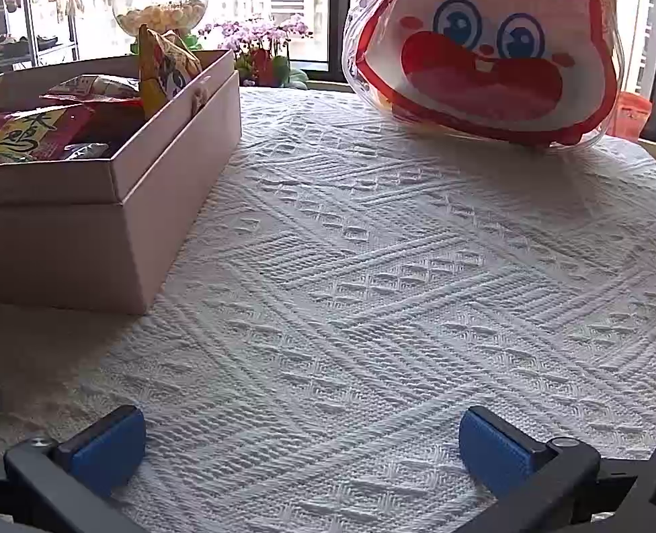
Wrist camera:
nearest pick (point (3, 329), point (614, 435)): Point (614, 435).
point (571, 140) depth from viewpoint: 34.9cm.
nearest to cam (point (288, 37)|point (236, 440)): Point (236, 440).
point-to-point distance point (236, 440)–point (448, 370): 7.8cm.
